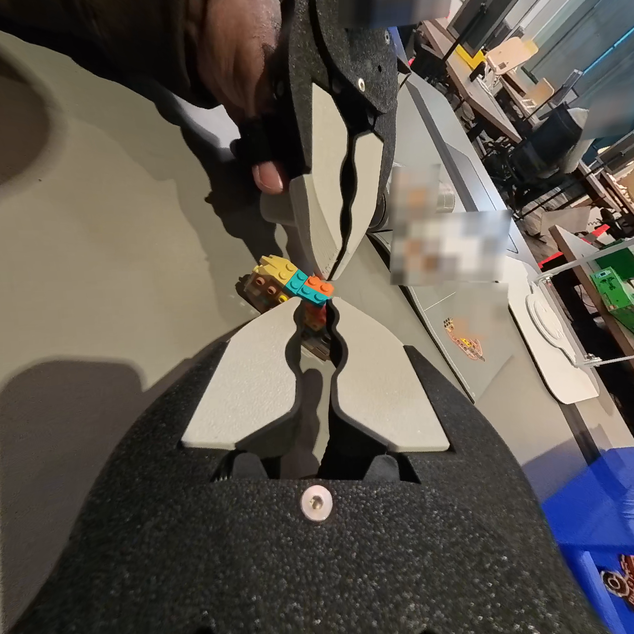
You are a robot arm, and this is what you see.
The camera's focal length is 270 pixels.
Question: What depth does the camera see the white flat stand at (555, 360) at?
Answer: 36.2 centimeters.

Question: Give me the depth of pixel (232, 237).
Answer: 18.9 centimeters.

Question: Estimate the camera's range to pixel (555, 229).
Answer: 135.1 centimeters.

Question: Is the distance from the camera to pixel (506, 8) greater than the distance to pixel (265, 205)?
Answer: Yes.

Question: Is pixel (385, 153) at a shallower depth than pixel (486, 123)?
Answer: Yes.

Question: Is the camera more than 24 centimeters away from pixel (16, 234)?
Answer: No.

